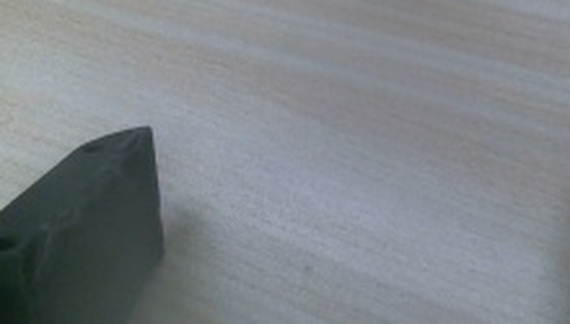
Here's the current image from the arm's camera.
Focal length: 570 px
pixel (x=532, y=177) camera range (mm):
107
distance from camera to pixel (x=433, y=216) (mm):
106
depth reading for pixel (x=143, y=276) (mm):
97
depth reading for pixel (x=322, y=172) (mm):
111
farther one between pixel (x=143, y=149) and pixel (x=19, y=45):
pixel (x=19, y=45)
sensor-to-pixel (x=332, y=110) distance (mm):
117
